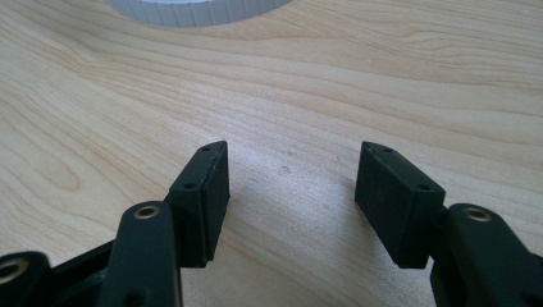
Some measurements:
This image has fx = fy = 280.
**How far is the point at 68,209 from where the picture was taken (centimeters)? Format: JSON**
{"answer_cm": 11.2}

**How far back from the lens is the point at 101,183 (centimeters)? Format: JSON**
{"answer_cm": 11.7}

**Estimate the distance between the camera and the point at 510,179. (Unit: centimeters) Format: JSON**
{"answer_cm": 10.9}

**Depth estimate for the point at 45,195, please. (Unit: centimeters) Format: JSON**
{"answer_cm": 11.5}

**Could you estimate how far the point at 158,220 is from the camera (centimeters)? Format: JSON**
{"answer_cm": 6.2}

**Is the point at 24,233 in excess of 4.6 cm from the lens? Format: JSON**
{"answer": true}

